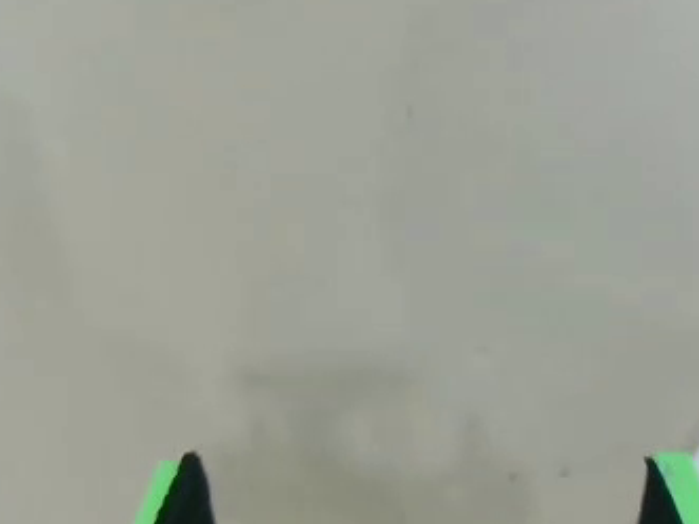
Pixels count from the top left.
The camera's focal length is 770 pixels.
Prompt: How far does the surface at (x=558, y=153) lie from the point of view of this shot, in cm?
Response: Somewhere near 38.3 cm.

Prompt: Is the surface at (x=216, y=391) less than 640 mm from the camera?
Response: yes

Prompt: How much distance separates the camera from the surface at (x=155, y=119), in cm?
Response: About 37.3 cm from the camera.

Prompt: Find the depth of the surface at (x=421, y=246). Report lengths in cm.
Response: 36.8 cm.

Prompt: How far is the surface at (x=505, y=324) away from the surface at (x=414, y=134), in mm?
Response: That's roughly 104 mm.

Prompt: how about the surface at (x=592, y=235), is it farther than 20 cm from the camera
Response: yes

